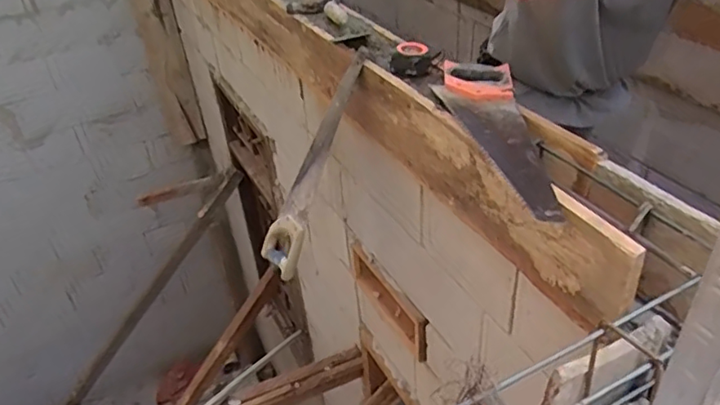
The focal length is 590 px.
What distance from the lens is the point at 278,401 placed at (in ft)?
6.038

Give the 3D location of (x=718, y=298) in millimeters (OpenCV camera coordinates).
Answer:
(251, 67, 411)

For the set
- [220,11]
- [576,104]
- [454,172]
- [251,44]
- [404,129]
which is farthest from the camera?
[220,11]

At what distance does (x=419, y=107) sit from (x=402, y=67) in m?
0.098

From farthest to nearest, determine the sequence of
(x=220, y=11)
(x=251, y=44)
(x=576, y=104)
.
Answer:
(x=220, y=11) > (x=251, y=44) > (x=576, y=104)

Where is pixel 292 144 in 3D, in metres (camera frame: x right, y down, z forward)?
(-0.231, -0.198, 2.016)

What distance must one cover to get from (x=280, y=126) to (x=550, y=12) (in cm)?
112.5

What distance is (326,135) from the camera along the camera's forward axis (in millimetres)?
1224

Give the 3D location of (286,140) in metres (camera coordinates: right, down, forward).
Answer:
(-0.252, -0.213, 2.028)

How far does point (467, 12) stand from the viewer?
237.7 cm

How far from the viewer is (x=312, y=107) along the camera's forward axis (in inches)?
65.72

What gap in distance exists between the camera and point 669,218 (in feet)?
2.394

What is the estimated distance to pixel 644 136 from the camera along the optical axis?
1.729 m

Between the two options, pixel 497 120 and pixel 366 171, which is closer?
pixel 497 120

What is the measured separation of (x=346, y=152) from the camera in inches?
57.45

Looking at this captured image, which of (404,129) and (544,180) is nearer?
(544,180)

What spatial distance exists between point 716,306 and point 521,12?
0.856 m

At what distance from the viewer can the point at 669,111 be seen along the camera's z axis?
166.7 cm

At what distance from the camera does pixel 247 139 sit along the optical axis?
266.8 cm

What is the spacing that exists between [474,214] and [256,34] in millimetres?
1118

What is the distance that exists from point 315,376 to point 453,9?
1562 mm

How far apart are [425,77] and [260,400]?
1206mm
